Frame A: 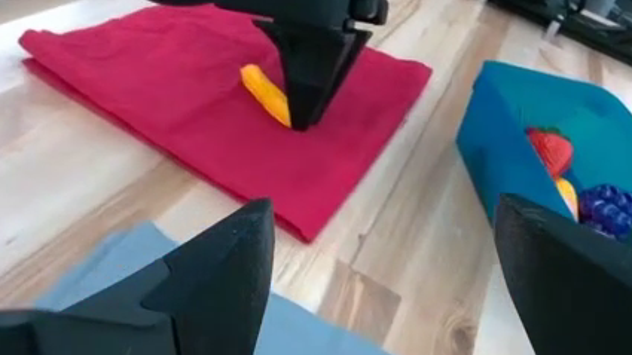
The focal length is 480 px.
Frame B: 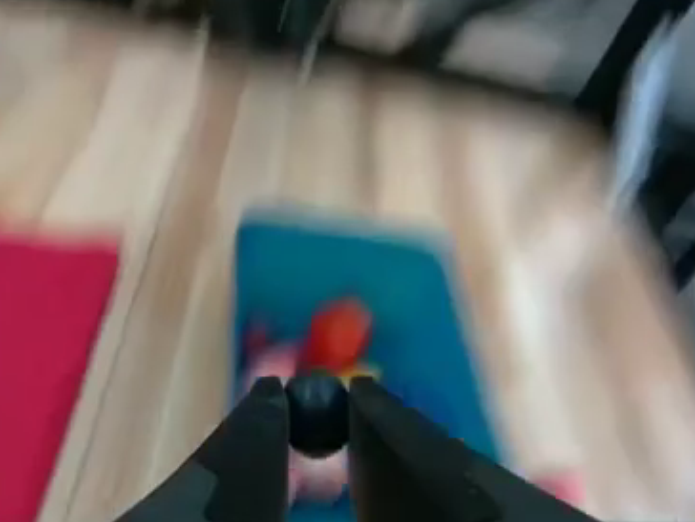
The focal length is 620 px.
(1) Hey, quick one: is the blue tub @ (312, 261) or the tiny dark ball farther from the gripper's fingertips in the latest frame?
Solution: the blue tub
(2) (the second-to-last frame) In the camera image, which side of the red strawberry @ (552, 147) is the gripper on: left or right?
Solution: left
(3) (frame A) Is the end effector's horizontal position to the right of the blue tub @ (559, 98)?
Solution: no
